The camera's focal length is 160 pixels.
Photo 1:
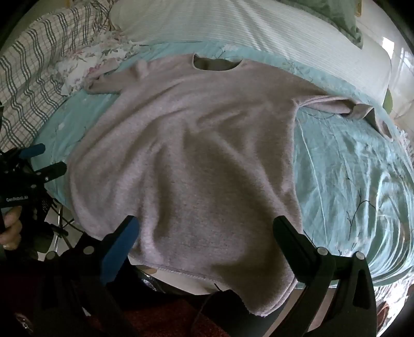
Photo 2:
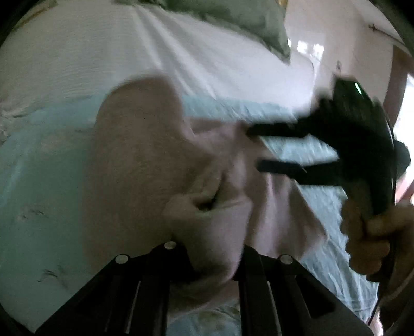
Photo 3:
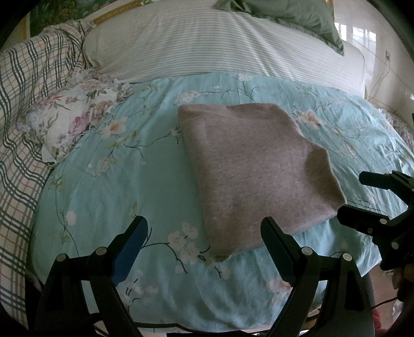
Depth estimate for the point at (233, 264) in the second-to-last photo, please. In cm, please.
6.9 cm
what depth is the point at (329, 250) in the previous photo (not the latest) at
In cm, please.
15.7 cm
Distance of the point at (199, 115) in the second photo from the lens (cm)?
37.1 cm
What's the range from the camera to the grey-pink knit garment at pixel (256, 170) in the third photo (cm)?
21.3 cm
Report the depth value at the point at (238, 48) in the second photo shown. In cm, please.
40.6 cm
